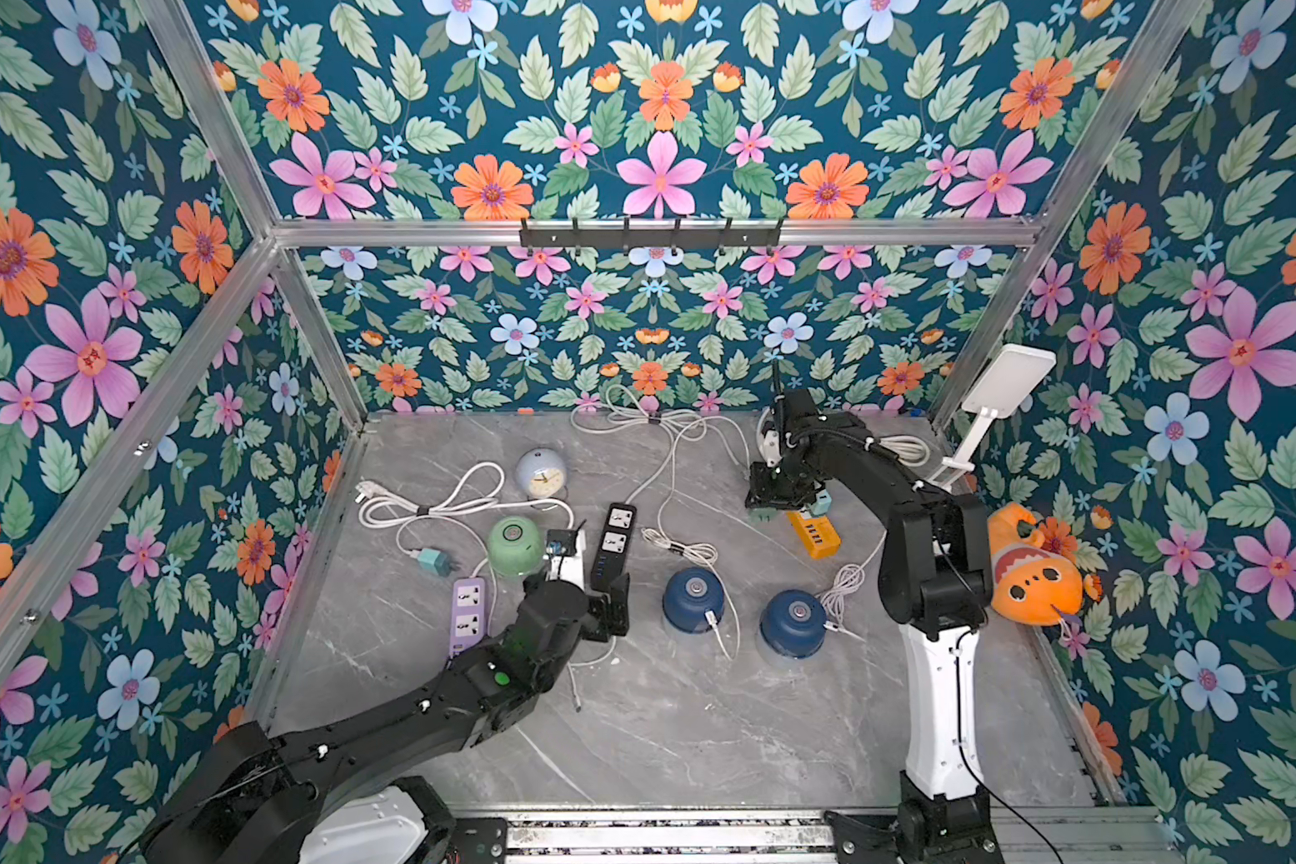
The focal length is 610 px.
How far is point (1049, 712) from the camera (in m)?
0.863
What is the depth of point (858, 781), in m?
0.808
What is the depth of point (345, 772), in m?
0.461
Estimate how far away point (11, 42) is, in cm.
56.7
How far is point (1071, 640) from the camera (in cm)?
92.4
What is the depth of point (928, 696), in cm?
64.1
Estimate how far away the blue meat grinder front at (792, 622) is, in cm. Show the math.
Opposite edges: (792, 587), (792, 657)
Real span ≈ 9.5 cm
Apparent span = 657 - 587 = 70 px
Distance from the camera = focal length · real span / apparent span = 610 · 9.5 / 70 = 82.8 cm
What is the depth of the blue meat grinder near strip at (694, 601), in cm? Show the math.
Opposite edges: (663, 601), (725, 601)
Real span ≈ 8.7 cm
Apparent span = 725 - 663 = 62 px
Distance from the camera = focal length · real span / apparent span = 610 · 8.7 / 62 = 85.6 cm
